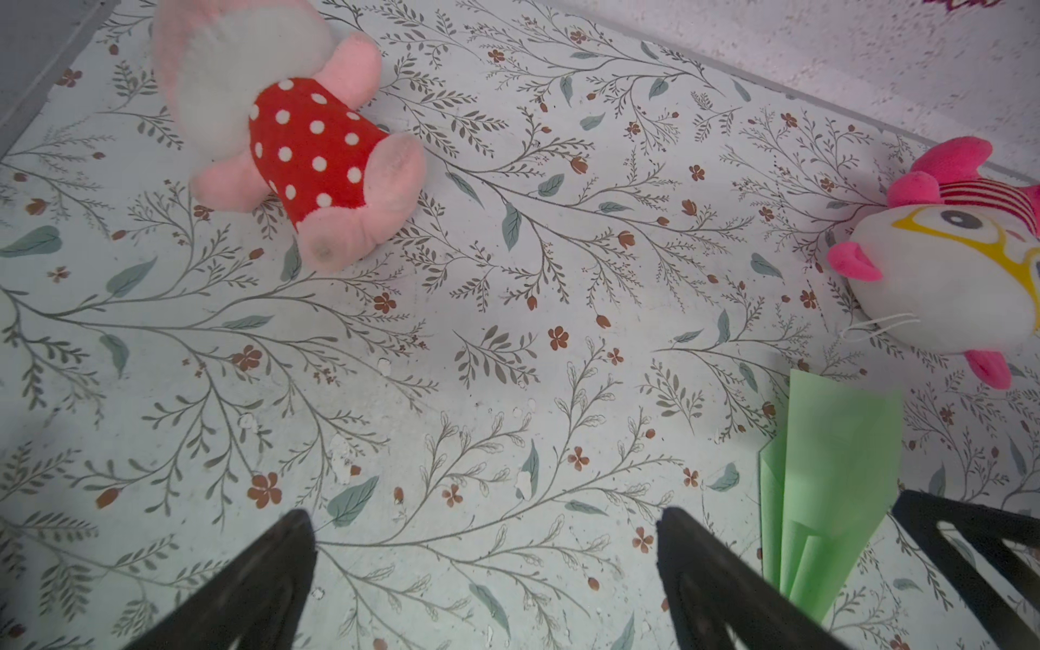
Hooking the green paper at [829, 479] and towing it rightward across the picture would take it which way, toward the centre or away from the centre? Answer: away from the centre
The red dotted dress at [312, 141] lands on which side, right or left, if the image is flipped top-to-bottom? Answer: left
